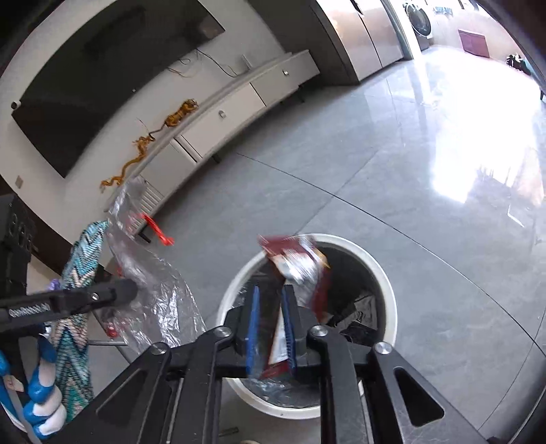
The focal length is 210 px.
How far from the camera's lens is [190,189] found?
1.40 meters

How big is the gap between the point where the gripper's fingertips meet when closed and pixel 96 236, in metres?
0.43

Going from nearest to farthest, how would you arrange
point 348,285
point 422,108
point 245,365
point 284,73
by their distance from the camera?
1. point 245,365
2. point 348,285
3. point 422,108
4. point 284,73

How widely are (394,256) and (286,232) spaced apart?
1.178ft

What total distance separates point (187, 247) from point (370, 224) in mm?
822

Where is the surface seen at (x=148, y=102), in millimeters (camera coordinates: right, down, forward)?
(-828, -935, 1048)

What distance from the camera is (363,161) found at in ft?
2.32

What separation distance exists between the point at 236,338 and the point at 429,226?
0.58 metres

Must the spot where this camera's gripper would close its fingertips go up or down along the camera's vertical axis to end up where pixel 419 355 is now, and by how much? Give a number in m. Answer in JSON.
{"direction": "down", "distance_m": 0.211}

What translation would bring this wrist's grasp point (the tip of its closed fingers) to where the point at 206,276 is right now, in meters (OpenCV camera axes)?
(-0.242, 0.114, 0.655)

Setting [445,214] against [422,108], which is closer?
[445,214]

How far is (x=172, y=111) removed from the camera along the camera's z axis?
3.833 ft

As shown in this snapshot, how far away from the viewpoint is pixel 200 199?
120.5 cm

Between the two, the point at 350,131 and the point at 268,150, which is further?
the point at 268,150

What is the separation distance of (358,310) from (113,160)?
1603 mm

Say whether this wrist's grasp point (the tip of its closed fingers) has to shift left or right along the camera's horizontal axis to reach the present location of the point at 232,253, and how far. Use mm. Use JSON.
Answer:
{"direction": "left", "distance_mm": 140}

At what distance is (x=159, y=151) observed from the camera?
105.6 cm

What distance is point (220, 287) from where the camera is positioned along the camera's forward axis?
0.72 m

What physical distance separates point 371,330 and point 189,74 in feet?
5.58

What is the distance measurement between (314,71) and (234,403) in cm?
195.6

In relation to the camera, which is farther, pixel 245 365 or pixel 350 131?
pixel 350 131

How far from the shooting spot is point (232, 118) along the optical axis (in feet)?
3.87

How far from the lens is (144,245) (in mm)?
1319

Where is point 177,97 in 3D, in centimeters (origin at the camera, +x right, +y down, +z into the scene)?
(-64.3, -99.4, 113.7)

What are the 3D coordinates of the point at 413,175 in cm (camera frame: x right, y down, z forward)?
(47.9, -20.8, 55.4)

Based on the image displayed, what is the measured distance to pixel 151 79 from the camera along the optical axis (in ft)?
3.17

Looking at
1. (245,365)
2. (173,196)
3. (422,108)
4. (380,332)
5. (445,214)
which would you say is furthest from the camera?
(173,196)
